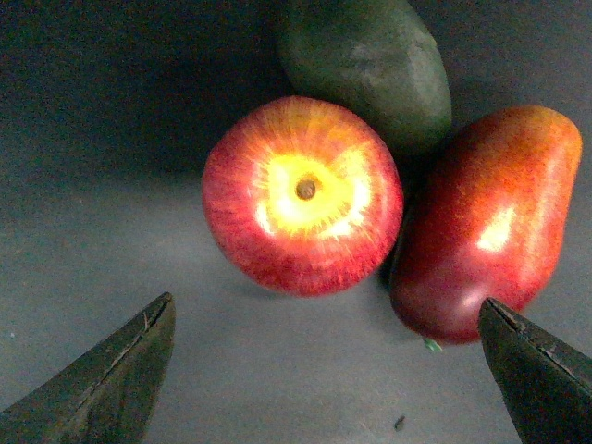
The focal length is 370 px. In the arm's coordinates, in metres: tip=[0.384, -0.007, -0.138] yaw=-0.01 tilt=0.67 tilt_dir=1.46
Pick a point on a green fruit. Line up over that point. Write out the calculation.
Green fruit: pixel (364, 66)
Spot straight below the gripper: (313, 303)
Error right in the picture ≈ 0.019 m
Error up in the picture ≈ 0.087 m
Picture right, in the arm's axes = (cos(yaw), sin(yaw)) = (cos(-0.01), sin(-0.01)) = (1.000, -0.010)
Picture up, in the arm's axes = (-sin(yaw), cos(yaw)) = (0.010, 1.000)
Move = error right × picture right + error up × picture up = 0.019 × (1.000, -0.010) + 0.087 × (0.010, 1.000) = (0.020, 0.087) m
New position = tip + move = (0.384, -0.007) + (0.020, 0.087) = (0.404, 0.080) m
Length of the move = √(0.020² + 0.087²) = 0.089 m
Lined up already (within 0.02 m)? 0.089 ≥ 0.02, so no
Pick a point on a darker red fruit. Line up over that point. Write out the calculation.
Darker red fruit: pixel (487, 223)
Spot straight below the gripper: (313, 303)
Error right in the picture ≈ 0.069 m
Error up in the picture ≈ 0.031 m
Picture right, in the arm's axes = (cos(yaw), sin(yaw)) = (cos(-0.01), sin(-0.01)) = (1.000, -0.010)
Picture up, in the arm's axes = (-sin(yaw), cos(yaw)) = (0.010, 1.000)
Move = error right × picture right + error up × picture up = 0.069 × (1.000, -0.010) + 0.031 × (0.010, 1.000) = (0.069, 0.030) m
New position = tip + move = (0.384, -0.007) + (0.069, 0.030) = (0.453, 0.023) m
Length of the move = √(0.069² + 0.030²) = 0.075 m
Lined up already (within 0.02 m)? 0.075 ≥ 0.02, so no
